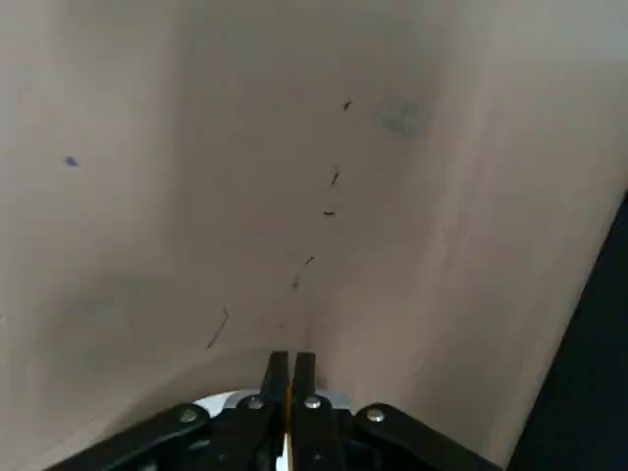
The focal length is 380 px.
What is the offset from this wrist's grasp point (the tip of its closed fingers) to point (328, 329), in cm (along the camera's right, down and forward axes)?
(1.7, 0.3, 8.1)

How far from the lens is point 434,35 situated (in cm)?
21.1

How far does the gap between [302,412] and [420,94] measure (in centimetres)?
18.6

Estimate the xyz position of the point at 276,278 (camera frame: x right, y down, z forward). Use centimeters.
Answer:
(-2.0, 2.1, 19.7)

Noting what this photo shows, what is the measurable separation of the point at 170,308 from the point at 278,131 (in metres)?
0.091

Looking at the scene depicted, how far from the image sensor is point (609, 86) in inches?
15.45

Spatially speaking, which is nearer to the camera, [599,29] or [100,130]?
[100,130]

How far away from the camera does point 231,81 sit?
14.9 cm

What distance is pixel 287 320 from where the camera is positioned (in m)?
0.211

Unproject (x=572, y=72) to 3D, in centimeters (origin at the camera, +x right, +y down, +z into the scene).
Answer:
(22.6, -14.5, 33.1)

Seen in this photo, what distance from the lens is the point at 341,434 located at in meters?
0.100

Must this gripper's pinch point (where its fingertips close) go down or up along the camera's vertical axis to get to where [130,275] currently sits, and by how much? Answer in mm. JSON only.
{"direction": "up", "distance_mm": 40}

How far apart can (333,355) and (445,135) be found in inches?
6.36

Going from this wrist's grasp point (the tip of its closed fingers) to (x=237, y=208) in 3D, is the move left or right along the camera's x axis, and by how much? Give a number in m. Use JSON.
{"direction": "left", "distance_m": 0.026}

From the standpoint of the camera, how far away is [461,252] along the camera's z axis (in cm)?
31.2

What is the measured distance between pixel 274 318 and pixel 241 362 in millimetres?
28

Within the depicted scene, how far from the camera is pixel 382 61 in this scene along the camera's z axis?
19.4cm

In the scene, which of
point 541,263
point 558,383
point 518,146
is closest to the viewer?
point 518,146

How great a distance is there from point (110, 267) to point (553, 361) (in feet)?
1.999

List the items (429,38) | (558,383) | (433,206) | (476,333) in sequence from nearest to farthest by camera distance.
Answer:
(429,38) → (433,206) → (476,333) → (558,383)

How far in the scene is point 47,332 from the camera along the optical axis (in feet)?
0.448

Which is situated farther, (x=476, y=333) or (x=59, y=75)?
(x=476, y=333)

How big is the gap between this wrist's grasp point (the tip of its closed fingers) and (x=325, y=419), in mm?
56

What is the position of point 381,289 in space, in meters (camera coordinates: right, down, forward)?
(0.045, 0.036, 0.259)

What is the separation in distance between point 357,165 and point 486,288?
232mm

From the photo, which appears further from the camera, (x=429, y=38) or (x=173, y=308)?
(x=429, y=38)

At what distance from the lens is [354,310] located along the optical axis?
0.247m
